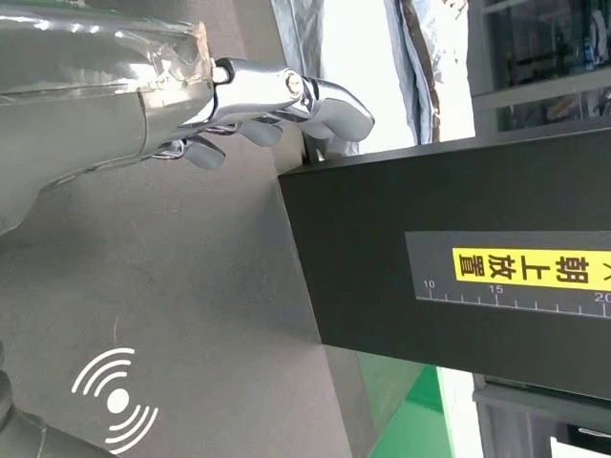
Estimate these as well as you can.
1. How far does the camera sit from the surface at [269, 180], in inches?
12.3in.
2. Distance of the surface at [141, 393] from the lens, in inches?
8.6in.
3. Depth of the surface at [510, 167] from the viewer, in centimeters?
22.4cm.
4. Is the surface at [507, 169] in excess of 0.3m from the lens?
Nope.
